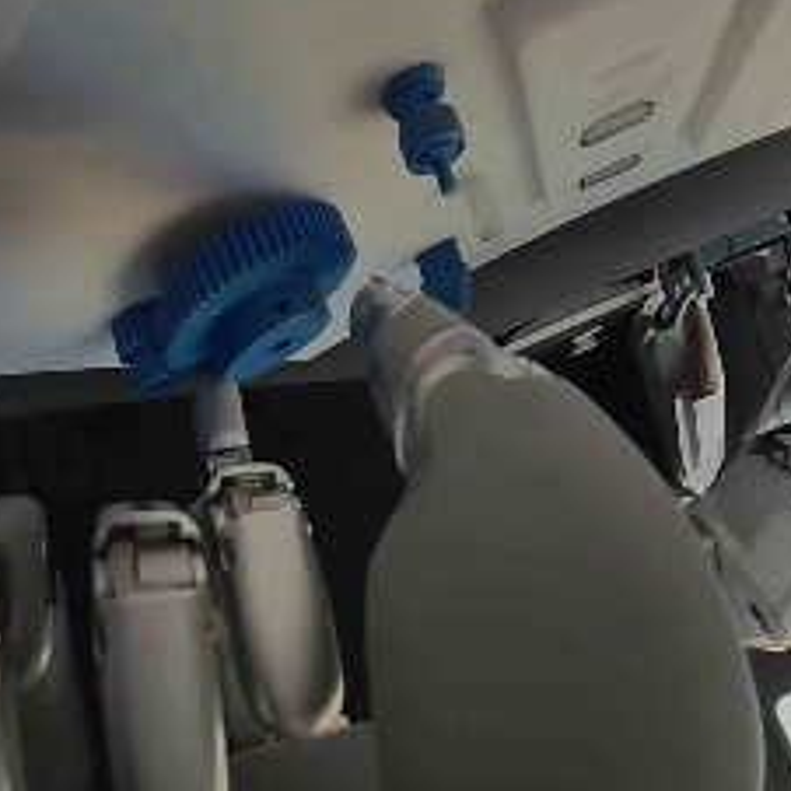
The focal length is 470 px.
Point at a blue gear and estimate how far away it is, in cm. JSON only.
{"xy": [257, 292], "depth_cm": 12.5}
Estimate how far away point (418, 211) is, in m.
0.158
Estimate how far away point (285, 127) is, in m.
0.091
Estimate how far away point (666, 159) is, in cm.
15.6
